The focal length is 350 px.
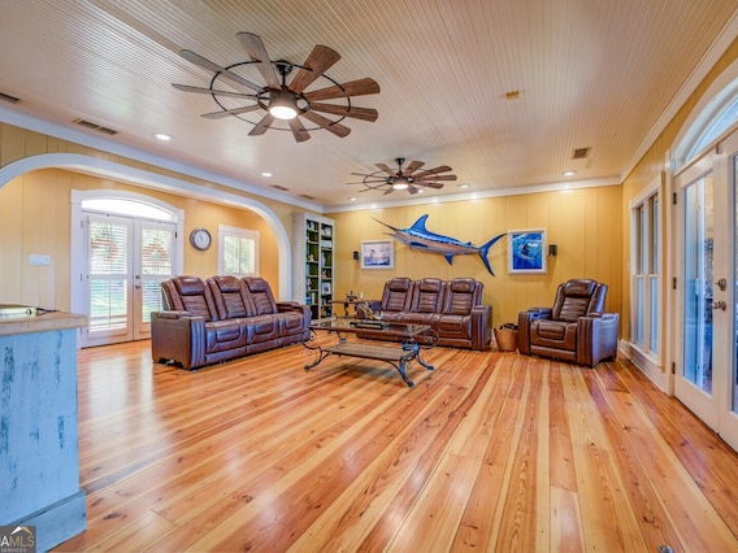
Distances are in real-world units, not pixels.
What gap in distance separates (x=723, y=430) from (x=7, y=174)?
642 cm

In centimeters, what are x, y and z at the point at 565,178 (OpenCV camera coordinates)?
(327, -163, 573)

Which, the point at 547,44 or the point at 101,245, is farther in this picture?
the point at 101,245

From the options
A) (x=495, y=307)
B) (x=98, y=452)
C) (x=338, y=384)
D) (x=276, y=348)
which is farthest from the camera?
(x=495, y=307)

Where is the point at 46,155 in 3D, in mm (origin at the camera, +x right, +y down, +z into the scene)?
(-3496, -1317, 3763)

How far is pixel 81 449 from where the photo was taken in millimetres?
2203

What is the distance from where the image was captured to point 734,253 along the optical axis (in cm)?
221

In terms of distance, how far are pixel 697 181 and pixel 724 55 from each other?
3.03ft

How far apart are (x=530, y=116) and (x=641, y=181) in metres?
2.07

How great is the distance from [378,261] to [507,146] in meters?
3.72

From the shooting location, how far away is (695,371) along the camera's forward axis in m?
2.86

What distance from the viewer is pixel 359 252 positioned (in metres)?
7.66

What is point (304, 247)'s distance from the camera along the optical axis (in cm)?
702

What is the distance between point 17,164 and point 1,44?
1514 mm

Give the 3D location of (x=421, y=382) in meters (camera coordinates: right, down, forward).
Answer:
(0.56, 1.11, 3.64)

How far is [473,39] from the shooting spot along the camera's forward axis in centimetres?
239

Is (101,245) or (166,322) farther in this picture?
(101,245)

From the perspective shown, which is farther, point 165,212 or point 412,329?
point 165,212

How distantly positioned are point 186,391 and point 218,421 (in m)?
0.92

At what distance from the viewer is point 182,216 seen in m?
6.42

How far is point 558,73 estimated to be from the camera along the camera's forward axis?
276 cm

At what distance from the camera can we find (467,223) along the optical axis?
6.63 metres

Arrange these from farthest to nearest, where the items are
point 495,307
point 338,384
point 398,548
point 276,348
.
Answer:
1. point 495,307
2. point 276,348
3. point 338,384
4. point 398,548
